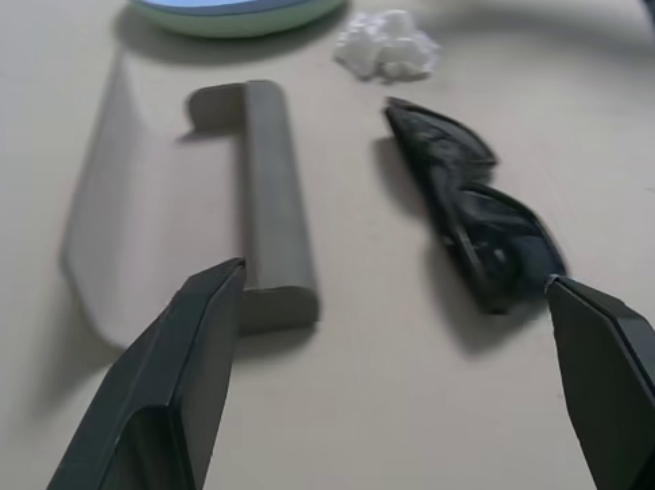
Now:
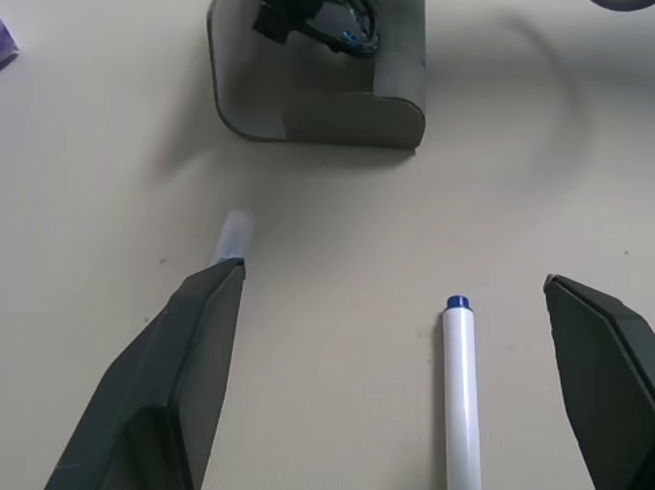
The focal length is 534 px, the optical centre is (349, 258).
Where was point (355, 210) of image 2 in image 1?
[265, 413]
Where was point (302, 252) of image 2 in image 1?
[216, 481]
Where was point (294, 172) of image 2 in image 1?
hidden
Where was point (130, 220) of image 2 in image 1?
[11, 487]
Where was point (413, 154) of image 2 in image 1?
[315, 330]
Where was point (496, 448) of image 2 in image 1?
out of view
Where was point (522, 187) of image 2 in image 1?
[429, 345]
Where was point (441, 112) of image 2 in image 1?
[333, 275]
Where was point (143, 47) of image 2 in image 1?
[7, 260]
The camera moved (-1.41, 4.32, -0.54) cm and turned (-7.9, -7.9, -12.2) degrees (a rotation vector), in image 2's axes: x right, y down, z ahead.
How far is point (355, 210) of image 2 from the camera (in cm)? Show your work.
Match in image 1: (265, 413)
Lens distortion: small
Corrected for the turn = (265, 413) rotated by (7.9, 7.9, 12.2) degrees = (318, 322)
Shift in y = 322 - 210 = 112 px
Pixels from centre = 322 - 258 = 64 px
Depth = (focal length · move down - pixels from centre · move ahead) / shift = (534 · 4.32 - 64 · (-0.54)) / 112 = (2306.88 - (-34.56)) / 112 = 2341.44 / 112 = 20.9 cm
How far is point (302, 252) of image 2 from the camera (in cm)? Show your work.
Match in image 1: (216, 481)
Lens distortion: small
Corrected for the turn = (216, 481) rotated by (7.9, 7.9, 12.2) degrees = (262, 371)
Shift in y = 371 - 252 = 119 px
Pixels from centre = 371 - 258 = 113 px
Depth = (focal length · move down - pixels from centre · move ahead) / shift = (534 · 4.32 - 113 · (-0.54)) / 119 = (2306.88 - (-61.02)) / 119 = 2367.9 / 119 = 19.9 cm
